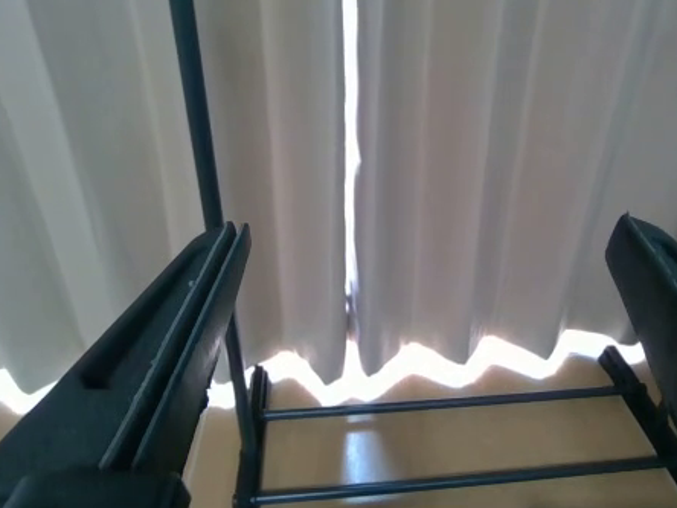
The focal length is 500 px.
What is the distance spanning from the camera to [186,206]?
0.798m

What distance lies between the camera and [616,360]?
99.1cm

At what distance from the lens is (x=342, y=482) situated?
841mm

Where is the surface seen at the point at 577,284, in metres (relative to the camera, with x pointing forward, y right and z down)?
(0.915, 0.459, 0.058)

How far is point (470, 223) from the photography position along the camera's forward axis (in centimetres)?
82.7

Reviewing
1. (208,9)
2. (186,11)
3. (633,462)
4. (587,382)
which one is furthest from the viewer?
(587,382)

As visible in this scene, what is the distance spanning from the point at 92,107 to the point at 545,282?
79.0cm

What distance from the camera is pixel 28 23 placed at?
643mm

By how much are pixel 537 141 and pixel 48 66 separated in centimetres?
69.3

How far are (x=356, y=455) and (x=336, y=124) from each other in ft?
1.861

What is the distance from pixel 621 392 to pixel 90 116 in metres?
1.045

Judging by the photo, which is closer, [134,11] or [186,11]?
[186,11]

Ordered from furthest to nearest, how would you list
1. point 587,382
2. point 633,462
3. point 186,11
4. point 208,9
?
point 587,382 → point 633,462 → point 208,9 → point 186,11

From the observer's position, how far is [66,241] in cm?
86.5

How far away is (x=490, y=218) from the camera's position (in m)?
0.831

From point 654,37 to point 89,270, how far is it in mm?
962

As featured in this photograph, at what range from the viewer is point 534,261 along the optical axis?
2.915ft

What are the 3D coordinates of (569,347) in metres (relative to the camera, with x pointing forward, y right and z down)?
(1.011, 0.491, 0.198)

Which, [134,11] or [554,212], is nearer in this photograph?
[134,11]

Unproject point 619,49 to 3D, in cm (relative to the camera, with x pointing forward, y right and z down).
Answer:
(66.8, 39.9, -29.1)

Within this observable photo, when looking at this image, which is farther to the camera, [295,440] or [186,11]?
[295,440]

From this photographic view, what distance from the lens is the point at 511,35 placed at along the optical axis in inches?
26.36

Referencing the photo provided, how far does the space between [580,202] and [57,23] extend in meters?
0.791
